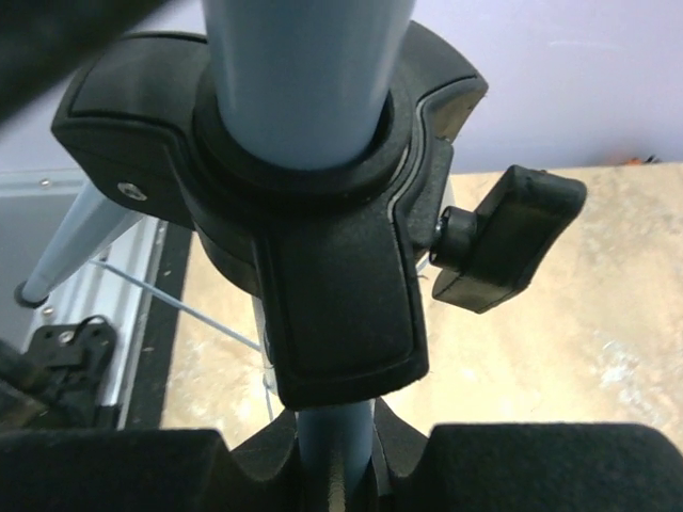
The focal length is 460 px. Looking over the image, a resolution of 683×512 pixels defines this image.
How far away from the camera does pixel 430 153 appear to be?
0.073 m

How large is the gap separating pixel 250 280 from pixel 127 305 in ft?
1.230

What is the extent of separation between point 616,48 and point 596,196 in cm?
13.3

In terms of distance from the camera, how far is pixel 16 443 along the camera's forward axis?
0.108 feet

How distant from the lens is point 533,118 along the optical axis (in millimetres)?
452

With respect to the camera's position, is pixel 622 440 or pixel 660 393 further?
pixel 660 393

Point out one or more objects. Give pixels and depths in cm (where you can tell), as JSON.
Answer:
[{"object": "tripod hub", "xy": [332, 268], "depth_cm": 6.0}, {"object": "legs", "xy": [74, 238]}]

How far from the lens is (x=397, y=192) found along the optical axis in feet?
0.213

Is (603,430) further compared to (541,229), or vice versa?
(541,229)

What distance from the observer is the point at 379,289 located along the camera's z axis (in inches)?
2.36

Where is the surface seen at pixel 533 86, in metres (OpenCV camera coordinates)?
(0.176, -0.155, 0.423)

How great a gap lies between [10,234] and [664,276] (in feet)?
1.990

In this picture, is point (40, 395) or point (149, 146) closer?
point (149, 146)

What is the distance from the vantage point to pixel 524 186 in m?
0.080

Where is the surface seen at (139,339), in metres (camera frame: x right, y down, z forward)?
(-0.169, 0.070, 0.385)

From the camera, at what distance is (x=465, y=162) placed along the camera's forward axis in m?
0.494

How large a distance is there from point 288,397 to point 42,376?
0.281 meters

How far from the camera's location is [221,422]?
34.5 cm
